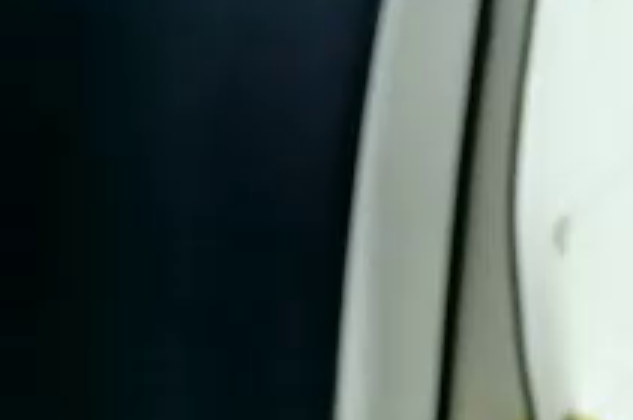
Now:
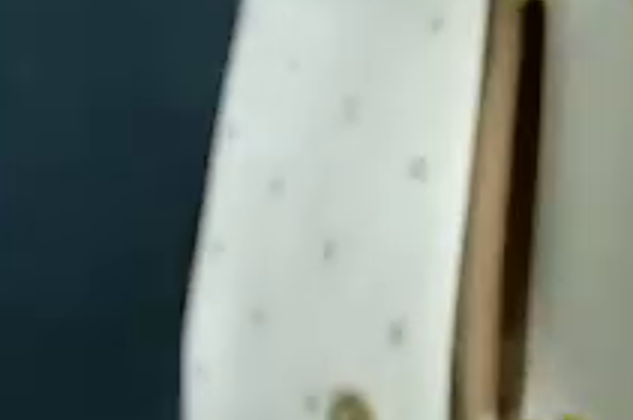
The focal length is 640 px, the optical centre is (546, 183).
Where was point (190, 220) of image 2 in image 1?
[342, 162]
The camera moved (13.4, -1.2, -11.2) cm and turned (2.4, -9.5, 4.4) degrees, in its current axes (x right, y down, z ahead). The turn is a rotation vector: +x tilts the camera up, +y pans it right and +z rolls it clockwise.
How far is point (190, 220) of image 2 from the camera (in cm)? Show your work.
Match in image 1: (342, 162)
Lens distortion: too large to triangulate
Depth ≈ 24.7 cm
